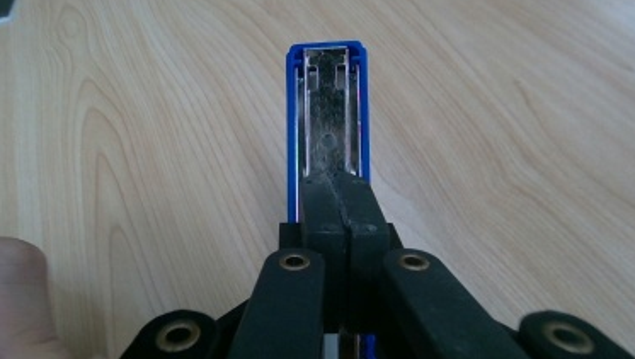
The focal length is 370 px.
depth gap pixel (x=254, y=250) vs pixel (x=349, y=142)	4.9 cm
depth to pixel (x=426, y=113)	20.2 cm
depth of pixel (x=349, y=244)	7.9 cm
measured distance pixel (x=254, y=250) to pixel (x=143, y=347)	11.3 cm
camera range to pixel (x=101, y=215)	18.0 cm
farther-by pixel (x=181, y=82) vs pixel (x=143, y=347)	17.5 cm
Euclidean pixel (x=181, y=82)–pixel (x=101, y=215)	9.5 cm
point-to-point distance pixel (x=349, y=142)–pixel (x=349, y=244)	4.6 cm
